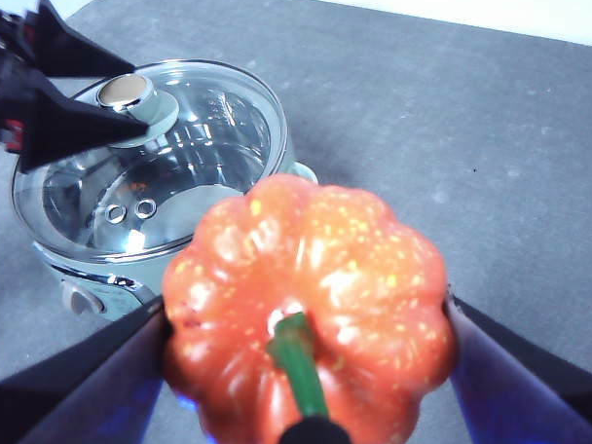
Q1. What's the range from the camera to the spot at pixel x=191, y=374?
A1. Approximately 0.114 meters.

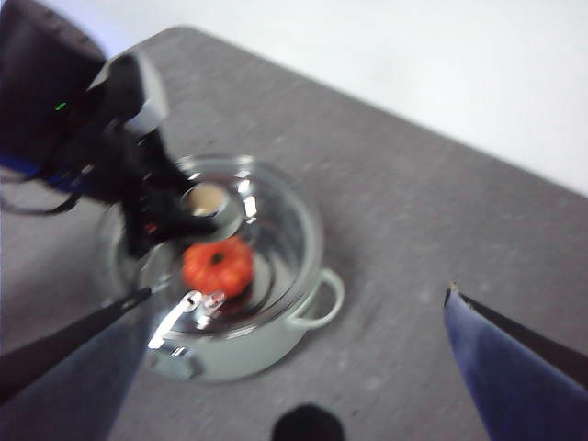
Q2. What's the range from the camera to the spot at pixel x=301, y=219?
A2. Approximately 0.480 meters.

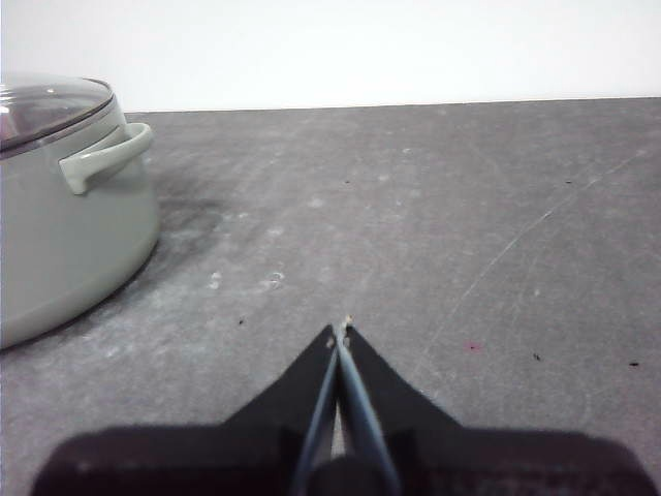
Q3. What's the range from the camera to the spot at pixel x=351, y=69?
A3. Approximately 0.737 meters.

